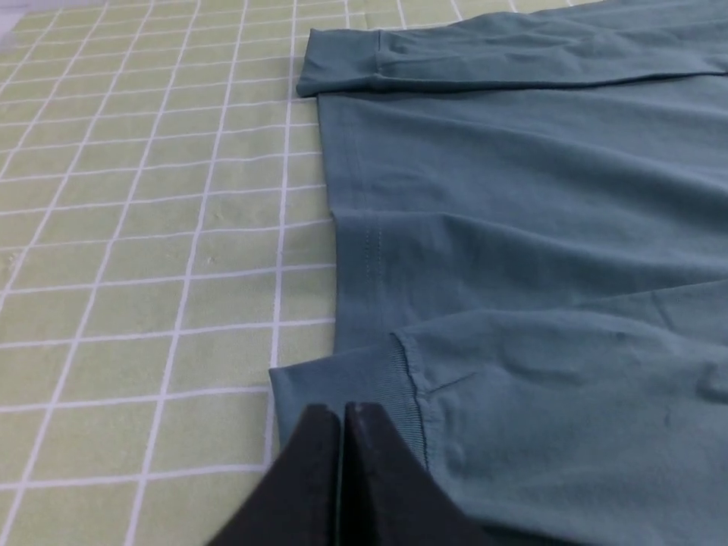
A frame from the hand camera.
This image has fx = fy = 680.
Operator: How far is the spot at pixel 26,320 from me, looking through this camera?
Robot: Depth: 13.1 inches.
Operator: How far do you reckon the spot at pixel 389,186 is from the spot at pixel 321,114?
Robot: Around 4.2 inches, point to point.
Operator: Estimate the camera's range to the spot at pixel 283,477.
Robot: Roughly 3.5 inches.
